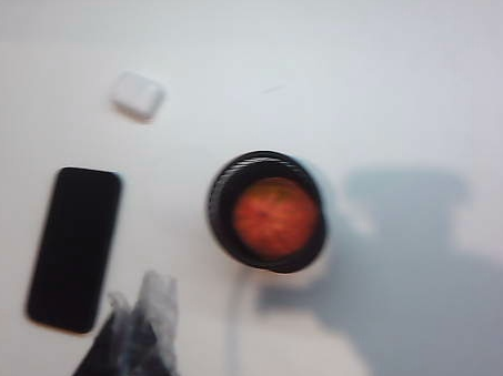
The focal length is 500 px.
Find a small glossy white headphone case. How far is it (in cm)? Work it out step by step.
Pixel: (138, 94)
Edges: (113, 85), (159, 108)
Size in the image = √((159 − 113)² + (108 − 85)²) = 51 px
Real size ≈ 5.9 cm
Depth = focal length × real size ÷ size in the image = 500 × 5.9 ÷ 51 = 57.8 cm
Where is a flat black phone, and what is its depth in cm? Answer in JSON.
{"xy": [74, 246], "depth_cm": 52.9}
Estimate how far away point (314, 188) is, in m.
0.386
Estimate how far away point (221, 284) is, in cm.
47.7
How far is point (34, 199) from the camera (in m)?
0.577
